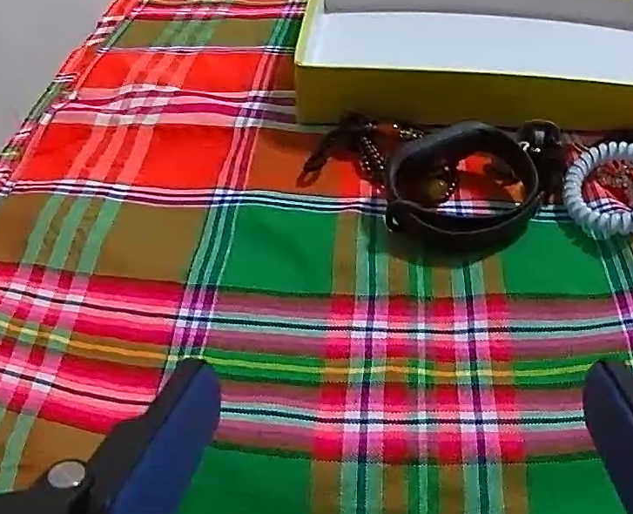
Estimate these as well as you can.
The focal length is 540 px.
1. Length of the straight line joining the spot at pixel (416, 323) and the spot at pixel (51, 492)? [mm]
142 mm.
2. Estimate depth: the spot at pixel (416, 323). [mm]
190 mm.
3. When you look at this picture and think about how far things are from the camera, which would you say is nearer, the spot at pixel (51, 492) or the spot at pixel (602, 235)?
The spot at pixel (51, 492).
